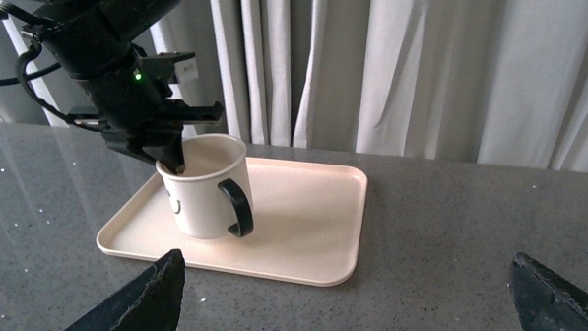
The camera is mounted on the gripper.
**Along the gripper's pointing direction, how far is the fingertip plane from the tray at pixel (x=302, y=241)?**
285 millimetres

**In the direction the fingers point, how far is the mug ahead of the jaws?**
250 millimetres

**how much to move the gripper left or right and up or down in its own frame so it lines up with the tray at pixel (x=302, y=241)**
Left 24 millimetres / down 230 millimetres

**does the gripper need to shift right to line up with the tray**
No

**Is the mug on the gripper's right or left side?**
Left

